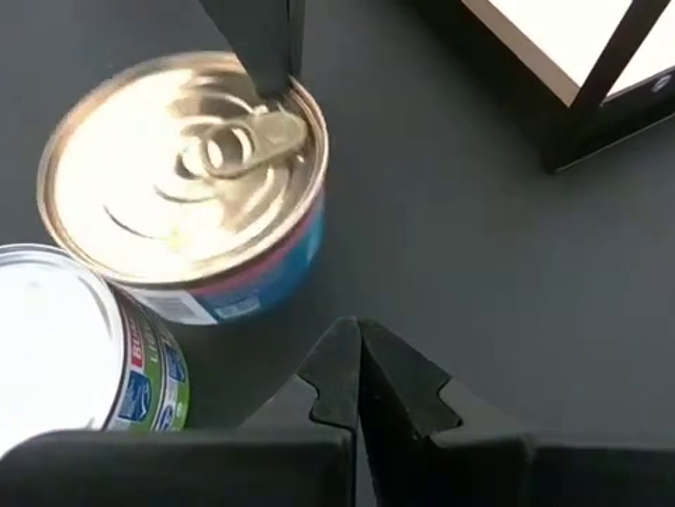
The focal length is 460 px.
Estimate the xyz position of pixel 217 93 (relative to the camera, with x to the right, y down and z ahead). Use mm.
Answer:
(-39, -52, 147)

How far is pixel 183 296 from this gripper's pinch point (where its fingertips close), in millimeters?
50

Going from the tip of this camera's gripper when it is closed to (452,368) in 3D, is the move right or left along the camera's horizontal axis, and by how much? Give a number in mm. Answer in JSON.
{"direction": "right", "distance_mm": 41}

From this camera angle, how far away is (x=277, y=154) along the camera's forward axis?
135mm

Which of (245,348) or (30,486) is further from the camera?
(245,348)

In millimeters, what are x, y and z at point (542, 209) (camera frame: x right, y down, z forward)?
(95, -21, 217)

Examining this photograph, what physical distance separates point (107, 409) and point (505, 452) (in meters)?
0.113

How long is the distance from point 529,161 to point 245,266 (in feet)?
0.553

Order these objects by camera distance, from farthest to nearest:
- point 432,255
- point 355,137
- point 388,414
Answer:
point 355,137 > point 432,255 > point 388,414

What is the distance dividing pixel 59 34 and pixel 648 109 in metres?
0.345

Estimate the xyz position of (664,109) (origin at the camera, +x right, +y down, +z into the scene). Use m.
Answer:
(0.158, -0.070, 0.227)

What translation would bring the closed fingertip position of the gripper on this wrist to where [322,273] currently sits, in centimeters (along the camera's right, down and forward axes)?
(-1.2, -1.0, 9.8)

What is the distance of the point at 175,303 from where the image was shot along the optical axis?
0.128 m

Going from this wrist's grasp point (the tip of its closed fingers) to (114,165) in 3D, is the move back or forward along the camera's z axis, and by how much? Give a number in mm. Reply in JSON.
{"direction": "forward", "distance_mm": 25}

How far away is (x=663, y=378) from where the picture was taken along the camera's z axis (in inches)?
7.15

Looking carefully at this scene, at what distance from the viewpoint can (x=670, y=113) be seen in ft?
0.768

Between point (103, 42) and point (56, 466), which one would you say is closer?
point (56, 466)

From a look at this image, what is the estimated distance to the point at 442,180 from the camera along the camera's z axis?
226mm

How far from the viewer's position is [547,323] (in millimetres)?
193

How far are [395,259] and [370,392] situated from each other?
0.415 ft

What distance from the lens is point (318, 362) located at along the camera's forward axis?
0.259ft

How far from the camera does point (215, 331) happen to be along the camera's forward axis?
19.7cm

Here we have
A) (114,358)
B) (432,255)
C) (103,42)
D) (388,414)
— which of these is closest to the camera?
(388,414)

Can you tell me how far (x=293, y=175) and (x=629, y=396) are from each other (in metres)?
0.154

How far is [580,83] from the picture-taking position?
0.191m

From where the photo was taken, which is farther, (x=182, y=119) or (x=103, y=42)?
(x=103, y=42)

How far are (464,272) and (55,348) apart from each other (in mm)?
159
